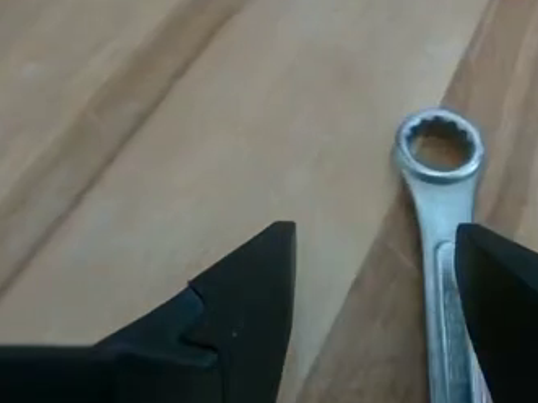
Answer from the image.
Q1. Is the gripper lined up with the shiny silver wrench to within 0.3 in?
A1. no

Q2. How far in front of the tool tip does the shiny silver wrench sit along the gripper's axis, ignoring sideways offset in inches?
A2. The approach depth from the fingertips to the shiny silver wrench is about 1 in.

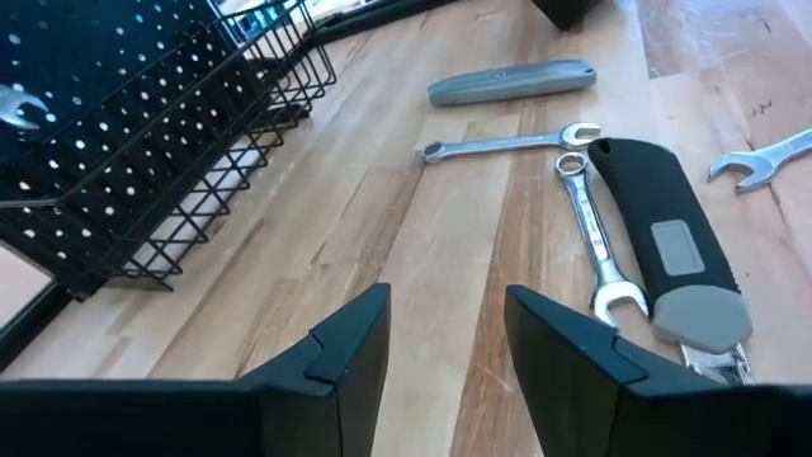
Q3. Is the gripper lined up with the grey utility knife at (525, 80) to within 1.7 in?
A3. no

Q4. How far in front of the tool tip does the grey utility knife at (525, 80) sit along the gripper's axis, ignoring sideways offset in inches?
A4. The approach depth from the fingertips to the grey utility knife at (525, 80) is about 10 in.

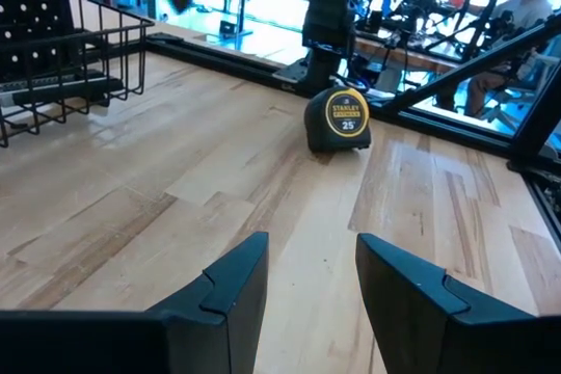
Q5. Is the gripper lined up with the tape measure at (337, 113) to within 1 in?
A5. no

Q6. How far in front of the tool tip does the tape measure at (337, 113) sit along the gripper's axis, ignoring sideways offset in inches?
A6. The approach depth from the fingertips to the tape measure at (337, 113) is about 13 in.

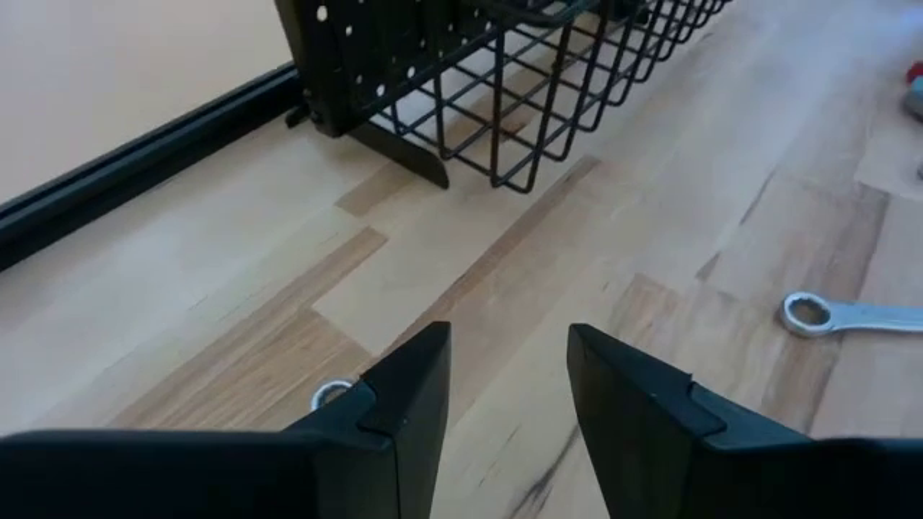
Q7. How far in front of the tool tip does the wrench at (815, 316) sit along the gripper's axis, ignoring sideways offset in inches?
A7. The approach depth from the fingertips to the wrench at (815, 316) is about 3 in.

